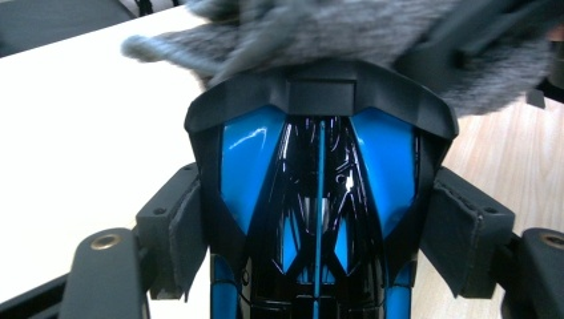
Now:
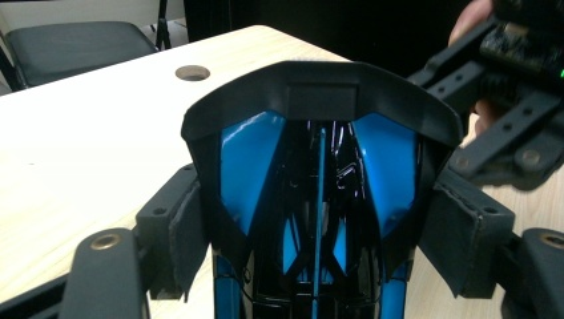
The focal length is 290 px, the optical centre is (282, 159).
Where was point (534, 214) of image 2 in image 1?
[547, 175]
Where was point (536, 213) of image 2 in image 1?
[550, 174]
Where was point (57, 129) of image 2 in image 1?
[23, 103]
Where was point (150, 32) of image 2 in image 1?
[135, 6]
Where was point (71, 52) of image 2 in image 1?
[47, 28]
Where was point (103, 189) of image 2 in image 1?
[76, 166]
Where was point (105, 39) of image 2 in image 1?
[84, 13]
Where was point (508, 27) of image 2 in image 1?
out of view
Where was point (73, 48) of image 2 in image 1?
[50, 24]
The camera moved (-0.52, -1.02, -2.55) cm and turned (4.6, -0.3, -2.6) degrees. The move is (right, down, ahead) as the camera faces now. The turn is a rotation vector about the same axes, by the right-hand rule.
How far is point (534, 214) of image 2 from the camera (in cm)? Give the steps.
Match in image 1: (547, 175)
Lens distortion: small
Corrected for the turn = (547, 175) rotated by (-4.6, 0.3, 2.6) degrees = (551, 211)
Disparity in x = 551 − 534 = 17 px
Pixels from centre = 551 − 282 = 269 px
Depth = (focal length × move right − pixels from centre × move ahead) ÷ disparity = (290 × (-0.52) − 269 × (-2.55)) ÷ 17 = (-150.8 − (-685.95)) ÷ 17 = 535.15 ÷ 17 = 31.5 cm
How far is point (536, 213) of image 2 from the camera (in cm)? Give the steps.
Match in image 1: (550, 174)
Lens distortion: small
Corrected for the turn = (550, 174) rotated by (-4.6, 0.3, 2.6) degrees = (554, 210)
Disparity in x = 554 − 536 = 18 px
Pixels from centre = 554 − 282 = 272 px
Depth = (focal length × move right − pixels from centre × move ahead) ÷ disparity = (290 × (-0.52) − 272 × (-2.55)) ÷ 18 = (-150.8 − (-693.6)) ÷ 18 = 542.8 ÷ 18 = 30.2 cm
